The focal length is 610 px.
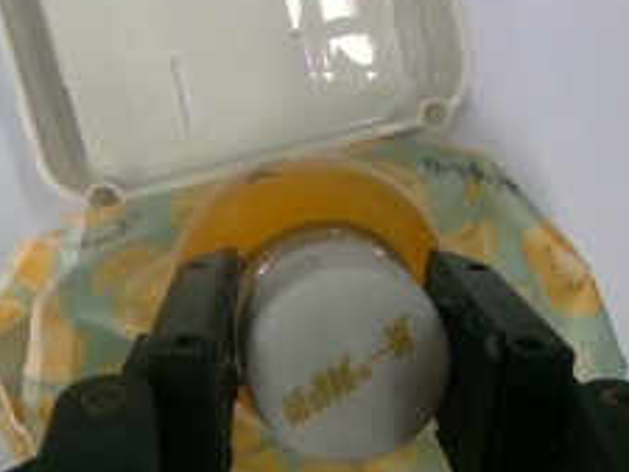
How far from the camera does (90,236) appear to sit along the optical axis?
249mm

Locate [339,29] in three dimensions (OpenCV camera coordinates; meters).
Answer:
(0.012, -0.105, 0.319)

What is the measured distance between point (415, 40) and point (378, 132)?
63mm

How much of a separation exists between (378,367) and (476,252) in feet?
0.723

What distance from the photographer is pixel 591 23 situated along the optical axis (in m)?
0.355

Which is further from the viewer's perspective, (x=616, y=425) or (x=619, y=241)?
(x=619, y=241)

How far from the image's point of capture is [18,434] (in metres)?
0.265

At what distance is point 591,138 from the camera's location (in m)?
0.362

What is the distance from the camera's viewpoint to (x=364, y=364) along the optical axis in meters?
0.090

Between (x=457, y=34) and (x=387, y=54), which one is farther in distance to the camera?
(x=387, y=54)

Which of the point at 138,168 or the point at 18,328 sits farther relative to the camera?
the point at 138,168

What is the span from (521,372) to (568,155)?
31.2cm

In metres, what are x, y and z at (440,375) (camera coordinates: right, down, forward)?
(0.019, 0.021, 0.092)

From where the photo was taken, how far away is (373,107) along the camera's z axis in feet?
1.073

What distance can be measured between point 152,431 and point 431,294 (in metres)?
0.066

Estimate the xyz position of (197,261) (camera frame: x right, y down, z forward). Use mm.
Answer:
(-22, 5, 113)

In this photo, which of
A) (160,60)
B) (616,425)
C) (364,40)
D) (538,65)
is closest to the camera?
(616,425)

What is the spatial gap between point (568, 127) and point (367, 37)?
0.421 feet

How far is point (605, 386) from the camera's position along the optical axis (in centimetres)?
7.6

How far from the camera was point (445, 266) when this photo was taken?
0.362 feet

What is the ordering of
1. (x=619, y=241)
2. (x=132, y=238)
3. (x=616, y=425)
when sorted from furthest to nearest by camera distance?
(x=619, y=241)
(x=132, y=238)
(x=616, y=425)

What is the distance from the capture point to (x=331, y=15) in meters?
0.317

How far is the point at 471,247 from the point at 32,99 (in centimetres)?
21.4
